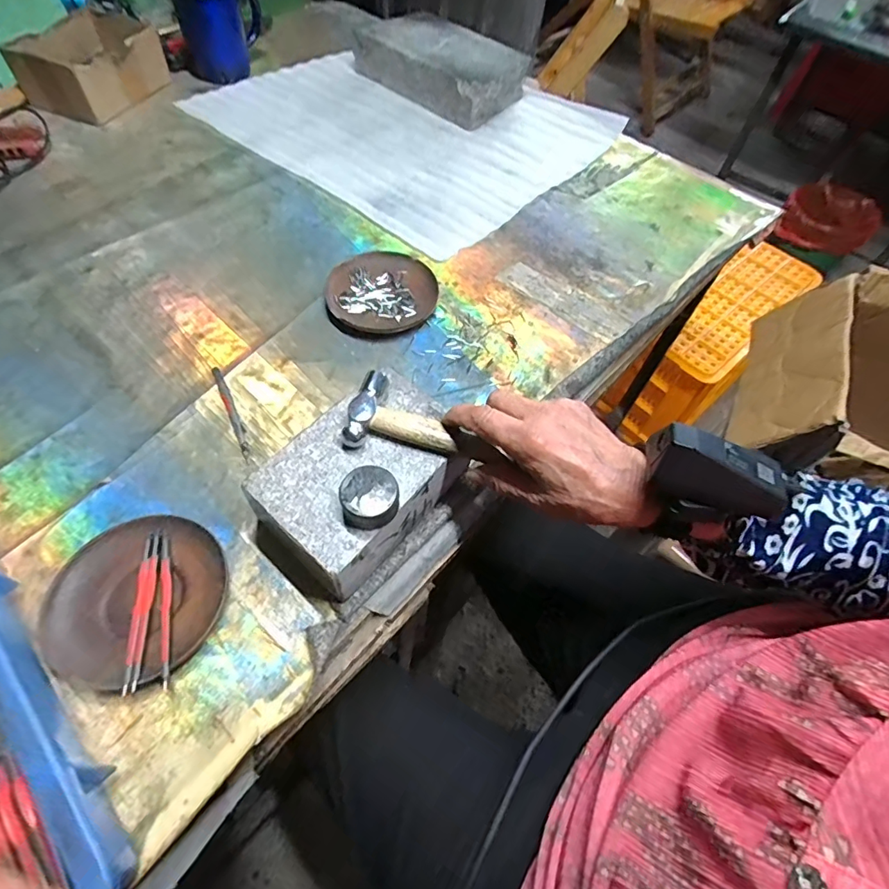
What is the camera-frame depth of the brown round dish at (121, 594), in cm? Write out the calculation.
Edges: (40, 606), (224, 606)
Physical size across the line of sight ≈ 12.8 cm
Apparent size = 224 − 40 = 184 px
Focal length ≈ 500 px
Depth = focal length × physical size / apparent size = 500 × 12.8 / 184 = 34.8 cm
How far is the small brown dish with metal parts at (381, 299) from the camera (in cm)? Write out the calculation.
Edges: (324, 293), (439, 293)
Physical size across the line of sight ≈ 12.1 cm
Apparent size = 439 − 324 = 115 px
Depth = focal length × physical size / apparent size = 500 × 12.1 / 115 = 52.6 cm
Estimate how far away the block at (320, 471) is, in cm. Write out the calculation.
Edges: (287, 549), (440, 407)
Physical size across the line of sight ≈ 16.0 cm
Apparent size = √((440 − 287)² + (549 − 407)²) = 209 px
Depth = focal length × physical size / apparent size = 500 × 16.0 / 209 = 38.3 cm
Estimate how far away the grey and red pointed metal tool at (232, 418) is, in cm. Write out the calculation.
Edges: (215, 367), (249, 455)
Physical size across the line of sight ≈ 8.4 cm
Apparent size = √((249 − 215)² + (455 − 367)²) = 94 px
Depth = focal length × physical size / apparent size = 500 × 8.4 / 94 = 44.7 cm
